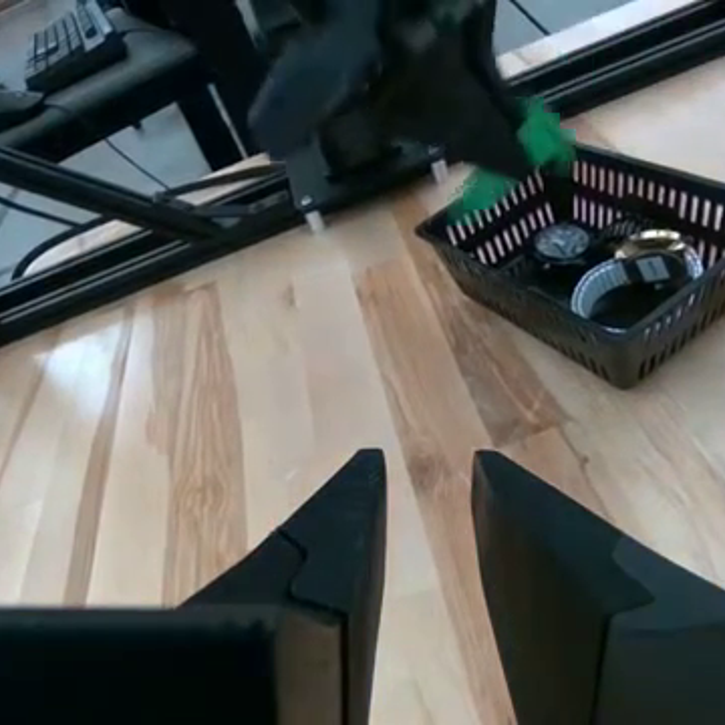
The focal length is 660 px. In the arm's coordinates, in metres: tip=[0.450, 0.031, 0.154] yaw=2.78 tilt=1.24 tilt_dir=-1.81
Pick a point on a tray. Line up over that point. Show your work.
Tray: pixel (607, 254)
Going straight down, the gripper lands: below the image
Gap right in the image ≈ 0.078 m
Gap up in the image ≈ 0.239 m
Image right, in the arm's axes = (cos(yaw), sin(yaw)) = (cos(2.78), sin(2.78)) = (-0.935, 0.354)
Image up, in the arm's axes = (-sin(yaw), cos(yaw)) = (-0.354, -0.935)
Move = gap right × image right + gap up × image up = 0.078 × (-0.935, 0.354) + 0.239 × (-0.354, -0.935) = (-0.158, -0.196) m
New position = tip + move = (0.450, 0.031) + (-0.158, -0.196) = (0.292, -0.165) m
Length of the move = √((-0.158)² + (-0.196)²) = 0.252 m
Lined up before the move (within 0.02 m)? 0.252 ≥ 0.02, so no
